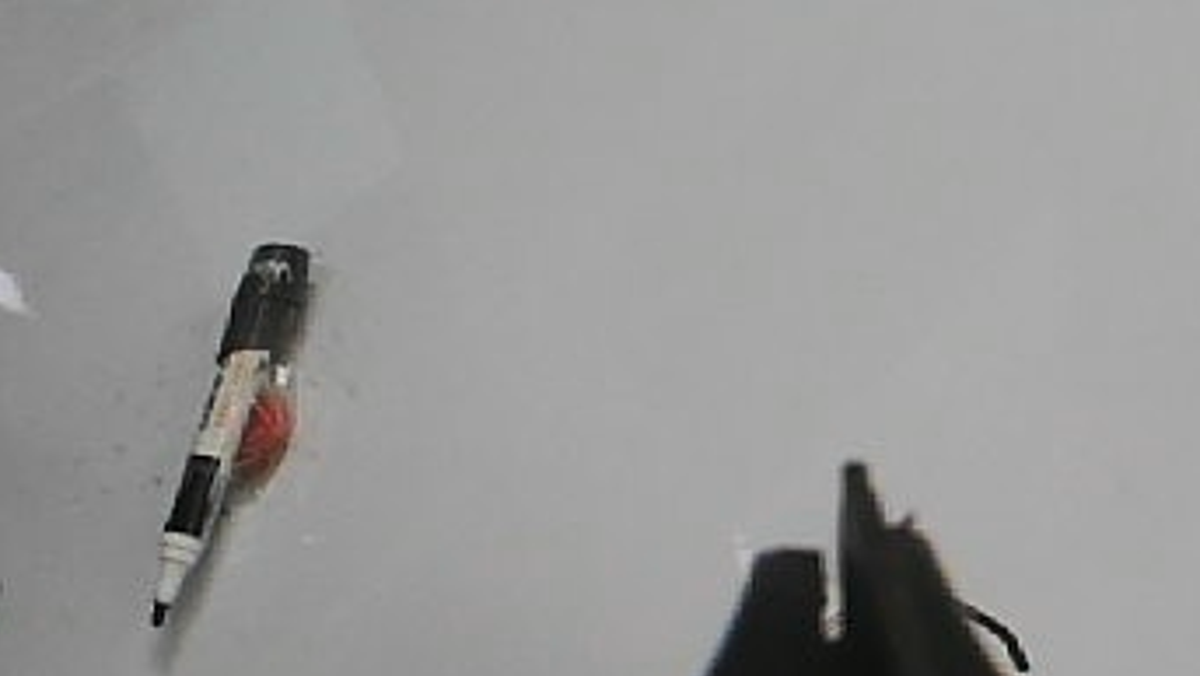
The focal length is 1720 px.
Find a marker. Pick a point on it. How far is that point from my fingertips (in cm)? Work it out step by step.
Where the fingertips would meet: at (862, 674), depth ≈ 11.7 cm
Marker: at (274, 292), depth ≈ 63.0 cm
Ahead = object depth - fingertip depth = 63.0 - 11.7 = 51.3 cm
Right of the fingertips ≈ -20.1 cm
Down from the fingertips ≈ 0.1 cm
Total distance = √(ahead² + right² + down²) = √(51.3² + (-20.1)² + 0.1²) = 55.1 cm
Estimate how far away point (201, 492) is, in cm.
60.2
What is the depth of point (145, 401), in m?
0.68
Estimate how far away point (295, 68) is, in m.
0.72
